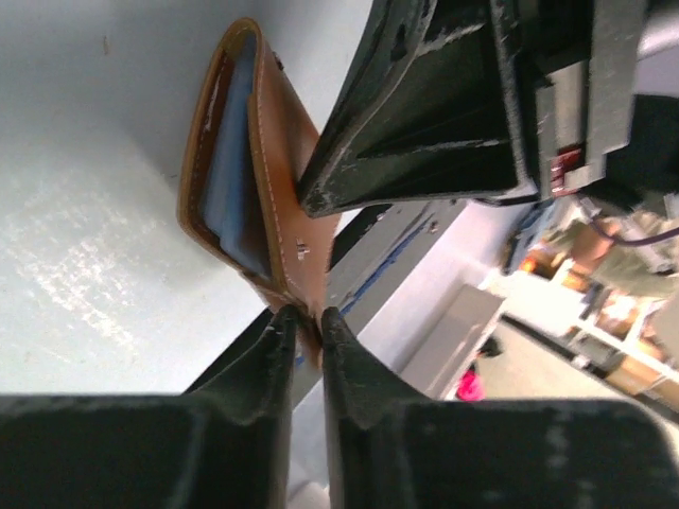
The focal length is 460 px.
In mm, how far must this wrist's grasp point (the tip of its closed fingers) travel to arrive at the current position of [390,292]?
251

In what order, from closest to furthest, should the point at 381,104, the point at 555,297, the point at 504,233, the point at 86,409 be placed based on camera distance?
the point at 86,409
the point at 381,104
the point at 504,233
the point at 555,297

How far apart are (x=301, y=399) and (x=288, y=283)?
235mm

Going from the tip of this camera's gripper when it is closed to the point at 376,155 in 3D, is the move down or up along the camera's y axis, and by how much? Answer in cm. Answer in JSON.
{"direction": "up", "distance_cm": 5.3}

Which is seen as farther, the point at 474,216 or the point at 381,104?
the point at 474,216

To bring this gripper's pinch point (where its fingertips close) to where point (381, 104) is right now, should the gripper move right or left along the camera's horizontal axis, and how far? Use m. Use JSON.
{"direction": "right", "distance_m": 0.021}

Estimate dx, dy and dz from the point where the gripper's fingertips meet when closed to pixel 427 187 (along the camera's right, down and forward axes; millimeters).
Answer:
(41, -44, 19)

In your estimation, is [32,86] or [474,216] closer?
[32,86]

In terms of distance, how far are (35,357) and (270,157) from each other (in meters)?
0.099

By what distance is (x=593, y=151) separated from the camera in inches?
5.13

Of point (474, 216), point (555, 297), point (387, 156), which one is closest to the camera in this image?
point (387, 156)

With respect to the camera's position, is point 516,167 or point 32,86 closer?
point 32,86

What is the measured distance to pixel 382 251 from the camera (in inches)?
13.26

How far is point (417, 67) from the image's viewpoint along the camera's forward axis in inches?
5.17

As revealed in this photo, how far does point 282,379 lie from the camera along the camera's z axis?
96 mm

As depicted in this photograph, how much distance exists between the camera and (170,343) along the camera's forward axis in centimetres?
19.4

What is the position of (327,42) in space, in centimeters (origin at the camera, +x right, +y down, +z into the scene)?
(-0.5, -8.2, 17.7)

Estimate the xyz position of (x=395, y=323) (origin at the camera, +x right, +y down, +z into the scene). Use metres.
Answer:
(0.058, 0.073, 0.486)

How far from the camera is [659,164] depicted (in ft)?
1.090

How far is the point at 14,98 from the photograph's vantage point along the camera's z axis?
10.0 cm

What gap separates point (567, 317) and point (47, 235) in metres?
4.446

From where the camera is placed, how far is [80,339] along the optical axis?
0.152m

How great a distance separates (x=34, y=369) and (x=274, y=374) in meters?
0.103

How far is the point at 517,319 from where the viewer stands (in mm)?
4309

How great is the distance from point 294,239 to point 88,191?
0.067 m

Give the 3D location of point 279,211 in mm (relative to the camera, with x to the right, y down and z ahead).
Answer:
(-20, -14, 151)

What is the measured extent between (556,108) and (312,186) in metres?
0.082
